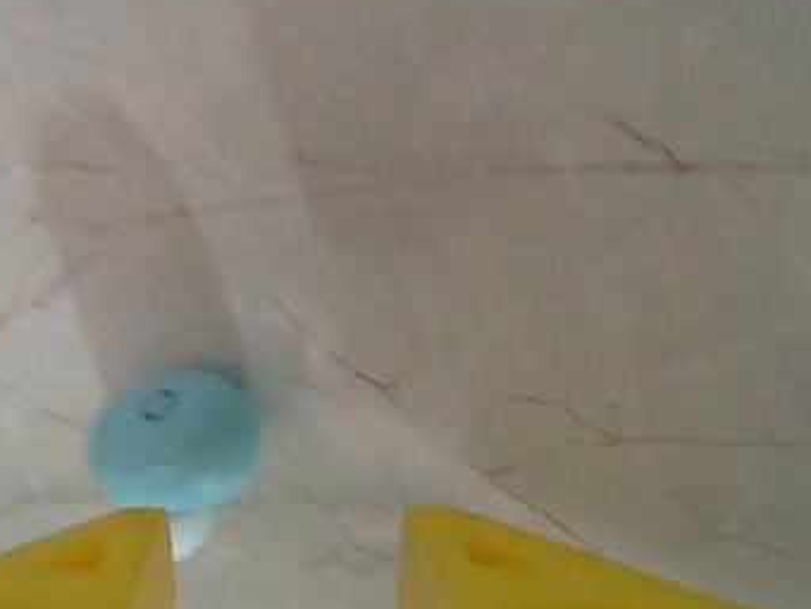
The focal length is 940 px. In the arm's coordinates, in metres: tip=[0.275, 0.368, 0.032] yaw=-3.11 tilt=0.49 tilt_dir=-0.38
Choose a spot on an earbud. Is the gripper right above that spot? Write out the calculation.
Earbud: at (172, 440)
Going straight down, the gripper lands at: (353, 462)
Offset right in the image ≈ -0.018 m
Offset up in the image ≈ 0.004 m
Image right, in the arm's axes = (cos(yaw), sin(yaw)) = (cos(-3.11), sin(-3.11)) = (-1.000, -0.032)
Image up, in the arm's axes = (-sin(yaw), cos(yaw)) = (0.032, -1.000)
Move = offset right * image right + offset up * image up = -0.018 * (-1.000, -0.032) + 0.004 * (0.032, -1.000) = (0.018, -0.003) m
Target = tip + move = (0.275, 0.368) + (0.018, -0.003) = (0.293, 0.365) m
Length of the move = sqrt(0.018^2 + (-0.003)^2) = 0.018 m
Lined up (within 0.02 m)? 0.018 < 0.02, so yes
